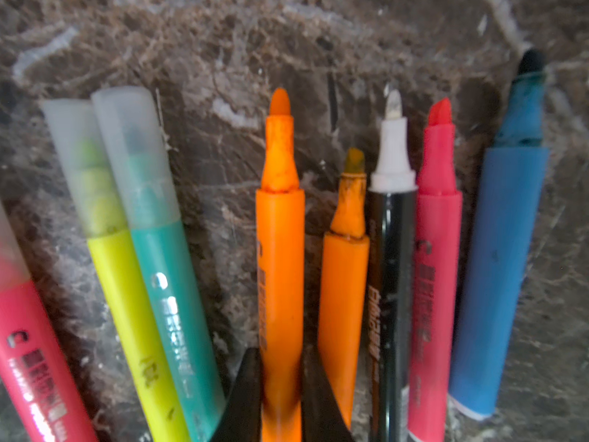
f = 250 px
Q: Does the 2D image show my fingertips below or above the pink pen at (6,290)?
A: below
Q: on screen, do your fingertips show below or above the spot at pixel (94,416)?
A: above
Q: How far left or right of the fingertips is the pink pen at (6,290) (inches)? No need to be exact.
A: left: 3
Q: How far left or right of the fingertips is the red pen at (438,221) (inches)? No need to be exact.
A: right: 2
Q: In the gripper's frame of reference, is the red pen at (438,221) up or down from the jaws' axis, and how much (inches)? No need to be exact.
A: up: 2
